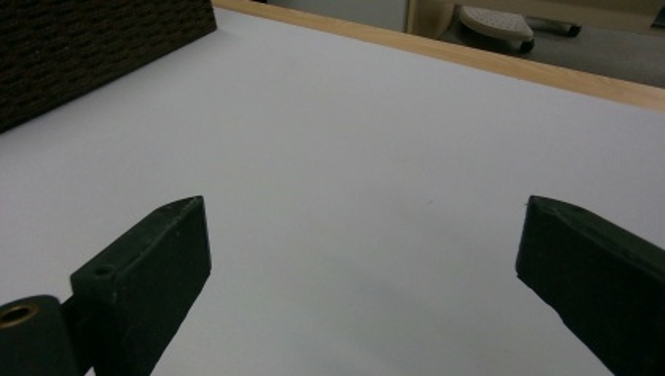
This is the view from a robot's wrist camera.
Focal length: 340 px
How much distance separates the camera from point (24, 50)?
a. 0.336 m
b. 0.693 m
a.
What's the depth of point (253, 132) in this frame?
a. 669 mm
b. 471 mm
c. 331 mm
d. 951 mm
c.
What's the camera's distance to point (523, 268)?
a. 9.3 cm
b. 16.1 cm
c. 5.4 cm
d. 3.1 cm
a.
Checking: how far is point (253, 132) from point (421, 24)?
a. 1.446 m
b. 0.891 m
a.
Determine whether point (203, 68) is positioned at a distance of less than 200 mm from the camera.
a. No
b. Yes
a.
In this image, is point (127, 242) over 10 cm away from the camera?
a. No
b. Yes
a.
